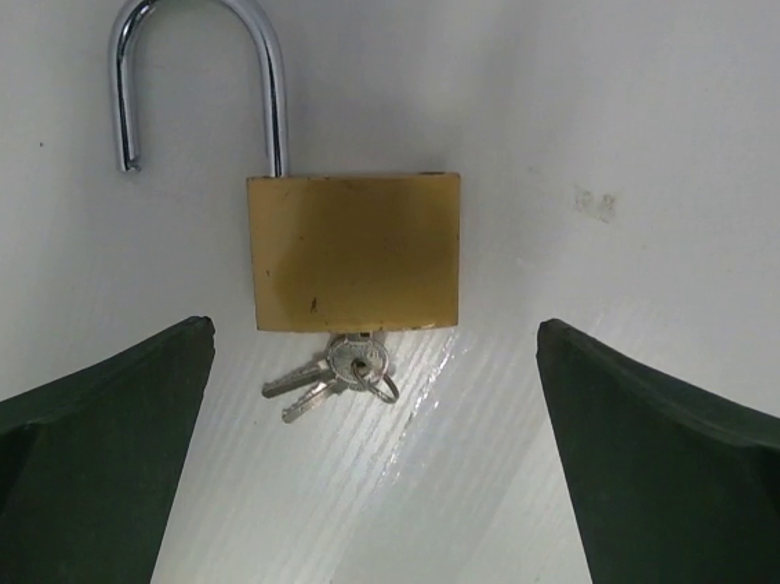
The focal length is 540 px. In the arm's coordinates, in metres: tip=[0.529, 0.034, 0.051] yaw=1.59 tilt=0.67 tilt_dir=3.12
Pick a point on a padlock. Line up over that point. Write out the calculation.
Padlock: pixel (352, 253)
Going straight down, the gripper lands at: (370, 303)
Gap right in the image: about -0.006 m
Gap up in the image: about 0.016 m
Image right, in the arm's axes = (cos(yaw), sin(yaw)) = (cos(1.59), sin(1.59)) = (-0.019, 1.000)
Image up, in the arm's axes = (-sin(yaw), cos(yaw)) = (-1.000, -0.019)
Move = gap right * image right + gap up * image up = -0.006 * (-0.019, 1.000) + 0.016 * (-1.000, -0.019) = (-0.016, -0.006) m
New position = tip + move = (0.529, 0.034) + (-0.016, -0.006) = (0.513, 0.028) m
Distance to move = sqrt((-0.016)^2 + (-0.006)^2) = 0.017 m
Lined up to begin with (within 0.02 m)? 0.017 < 0.02, so yes
